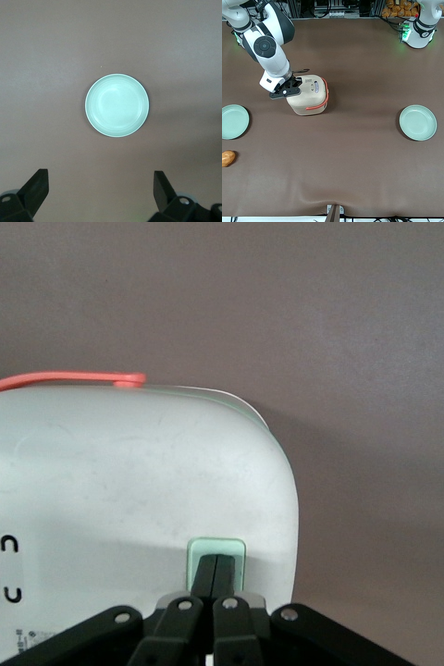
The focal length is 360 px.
Operator: Quick one: depth of the rice cooker near x=120, y=499?
A) 4 inches
B) 6 inches
Robot: B)
Operator: Quick one: depth of the surface at x=127, y=312?
A) 13 inches
B) 26 inches
C) 6 inches
Robot: A)
Operator: Quick one: depth of the surface at x=44, y=359?
A) 60 inches
B) 13 inches
C) 128 inches
D) 28 inches
Robot: B)
Operator: Quick one: depth of the surface at x=127, y=373?
A) 27 inches
B) 56 inches
C) 13 inches
Robot: C)
Operator: Quick one: depth of the surface at x=226, y=579?
A) 5 inches
B) 8 inches
Robot: A)
